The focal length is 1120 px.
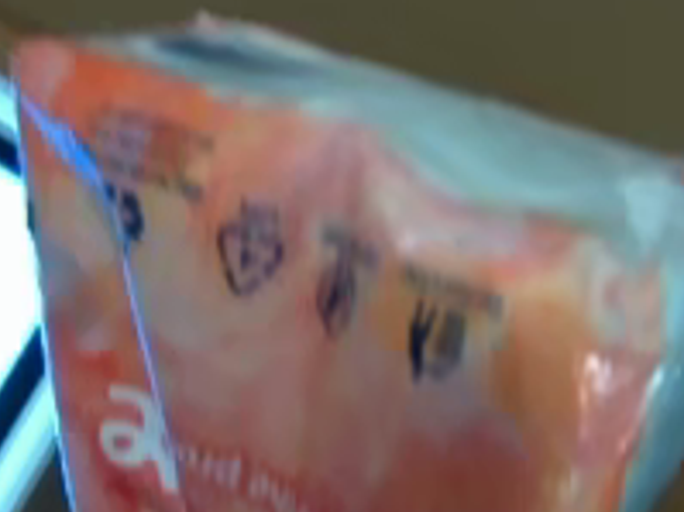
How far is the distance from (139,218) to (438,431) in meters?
0.03

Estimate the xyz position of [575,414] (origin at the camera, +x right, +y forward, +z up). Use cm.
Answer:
(1.2, 5.7, -0.8)

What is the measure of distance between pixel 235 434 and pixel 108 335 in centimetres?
1.8

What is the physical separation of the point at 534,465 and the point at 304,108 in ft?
0.09

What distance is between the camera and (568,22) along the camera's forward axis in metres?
0.25

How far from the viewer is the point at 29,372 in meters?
0.19

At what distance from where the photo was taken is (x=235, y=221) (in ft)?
0.23

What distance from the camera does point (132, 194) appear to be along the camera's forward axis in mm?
77

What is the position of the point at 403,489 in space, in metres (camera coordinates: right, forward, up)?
(0.004, 0.065, -0.014)

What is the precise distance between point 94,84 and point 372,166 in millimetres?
25

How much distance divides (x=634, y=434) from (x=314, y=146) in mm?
25

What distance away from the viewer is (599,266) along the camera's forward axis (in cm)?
5.6

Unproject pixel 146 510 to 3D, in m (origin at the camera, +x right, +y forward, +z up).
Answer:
(-0.017, 0.095, -0.022)

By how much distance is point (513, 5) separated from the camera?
25.2 centimetres

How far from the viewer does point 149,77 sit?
0.08 m

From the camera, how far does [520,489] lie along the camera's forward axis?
60 millimetres

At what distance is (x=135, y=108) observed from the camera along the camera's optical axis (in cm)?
7.6
